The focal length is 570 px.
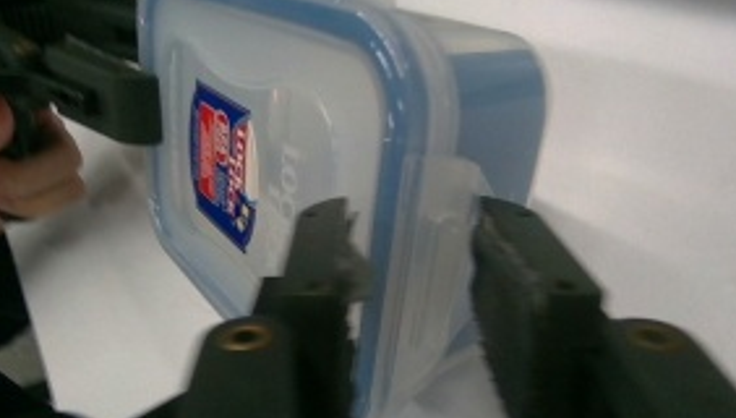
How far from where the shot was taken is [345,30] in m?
0.10

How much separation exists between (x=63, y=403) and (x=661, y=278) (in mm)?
234

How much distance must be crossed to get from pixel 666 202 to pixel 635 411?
0.314ft

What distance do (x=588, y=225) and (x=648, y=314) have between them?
2.8cm

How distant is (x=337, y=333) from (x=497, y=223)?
3.3cm

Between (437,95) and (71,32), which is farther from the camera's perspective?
(71,32)

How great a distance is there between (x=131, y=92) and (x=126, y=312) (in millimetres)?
111

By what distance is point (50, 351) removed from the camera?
10.18 inches

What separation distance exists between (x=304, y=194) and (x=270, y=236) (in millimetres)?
26

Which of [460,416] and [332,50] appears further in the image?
[460,416]

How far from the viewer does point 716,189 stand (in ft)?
0.45

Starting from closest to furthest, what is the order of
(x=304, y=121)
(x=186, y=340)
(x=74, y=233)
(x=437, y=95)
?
1. (x=437, y=95)
2. (x=304, y=121)
3. (x=186, y=340)
4. (x=74, y=233)

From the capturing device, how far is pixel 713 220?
133mm

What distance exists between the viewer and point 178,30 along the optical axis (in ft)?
0.53

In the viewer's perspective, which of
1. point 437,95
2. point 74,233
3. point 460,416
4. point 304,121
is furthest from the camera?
point 74,233

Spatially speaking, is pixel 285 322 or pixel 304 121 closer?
pixel 285 322

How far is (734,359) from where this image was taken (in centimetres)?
11.8

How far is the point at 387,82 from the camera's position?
8.9 centimetres

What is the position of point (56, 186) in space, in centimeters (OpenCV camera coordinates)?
(-14.1, -1.0, 25.4)

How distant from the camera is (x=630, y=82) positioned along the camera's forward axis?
163 millimetres

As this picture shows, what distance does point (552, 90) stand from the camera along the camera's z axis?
177 mm

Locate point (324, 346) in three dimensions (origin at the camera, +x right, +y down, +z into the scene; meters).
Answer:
(-0.006, 0.018, 0.073)

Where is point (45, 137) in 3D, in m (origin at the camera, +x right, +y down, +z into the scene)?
(-0.140, -0.031, 0.244)
